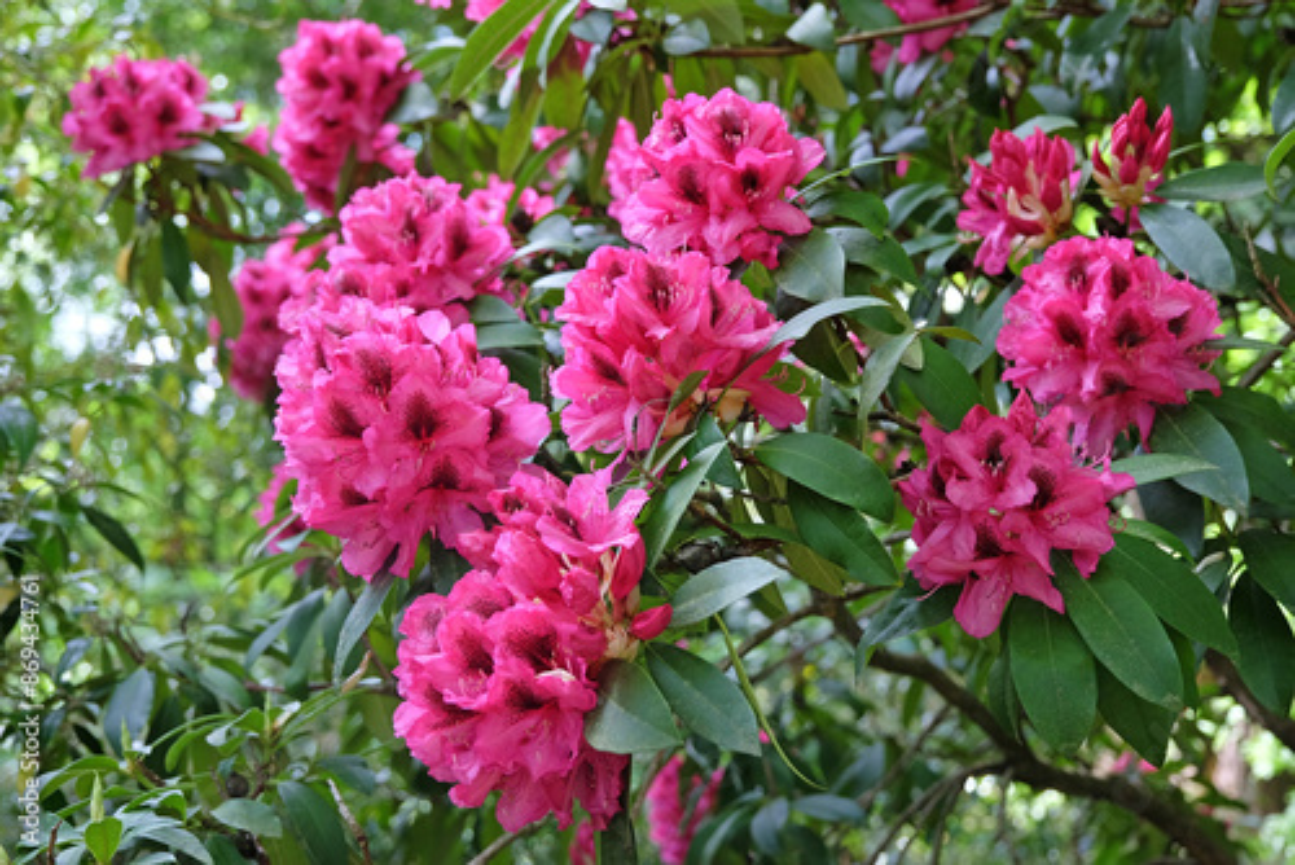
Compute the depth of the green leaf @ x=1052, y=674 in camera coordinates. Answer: 1.157 m.
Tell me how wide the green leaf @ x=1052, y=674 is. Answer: 0.049 m.
